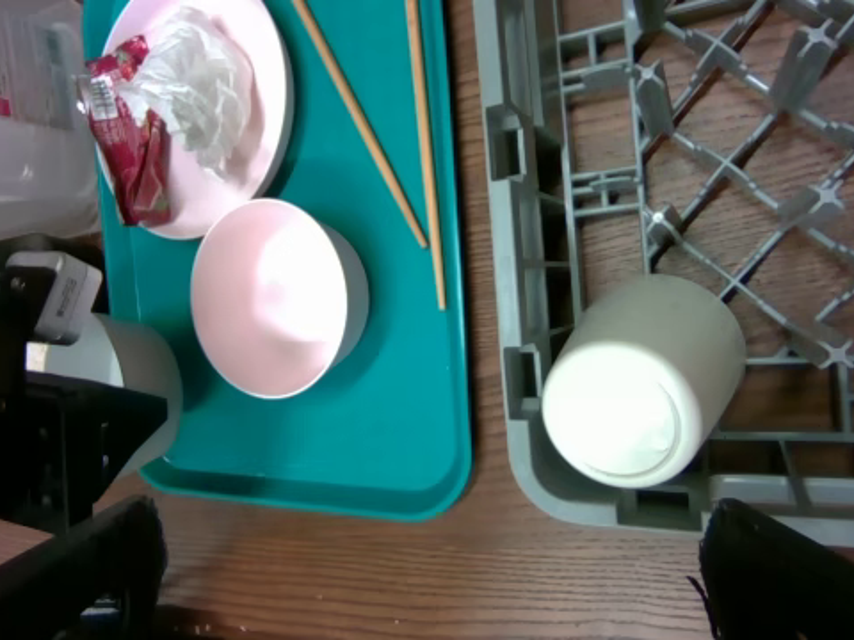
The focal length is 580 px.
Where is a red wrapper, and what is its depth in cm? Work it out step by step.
Pixel: (134, 144)
Edge pixels: (110, 53), (151, 225)
Size in the image = sqrt((151 - 110)**2 + (225 - 53)**2) = 177 px
True size ~ 13.1 cm
Distance = focal length * true size / size in the image = 580 * 13.1 / 177 = 42.9 cm
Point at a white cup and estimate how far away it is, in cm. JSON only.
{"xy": [646, 372], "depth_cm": 19.5}
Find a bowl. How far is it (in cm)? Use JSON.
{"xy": [280, 285], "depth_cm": 38.8}
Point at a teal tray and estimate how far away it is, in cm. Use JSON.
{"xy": [354, 450], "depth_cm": 38.3}
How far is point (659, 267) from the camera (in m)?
0.294
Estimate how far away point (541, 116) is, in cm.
26.2
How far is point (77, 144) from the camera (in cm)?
44.2
